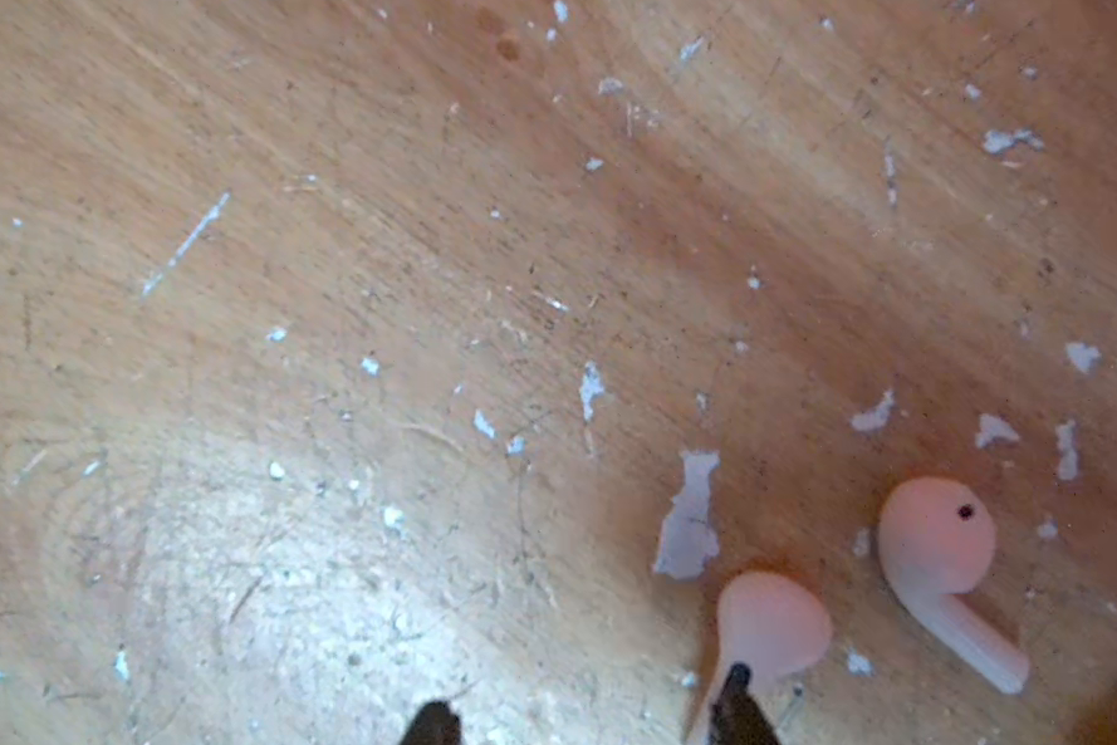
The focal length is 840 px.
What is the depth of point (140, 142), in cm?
14.4
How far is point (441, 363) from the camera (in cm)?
13.8
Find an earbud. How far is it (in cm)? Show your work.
Location: (937, 525)
Endpoints: (921, 478), (967, 661)
Apparent span = sqrt((967 - 921)^2 + (661 - 478)^2) = 189 px
Actual span: about 2.7 cm
Distance = focal length * actual span / apparent span = 840 * 2.7 / 189 = 12.0 cm
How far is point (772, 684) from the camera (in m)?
0.132
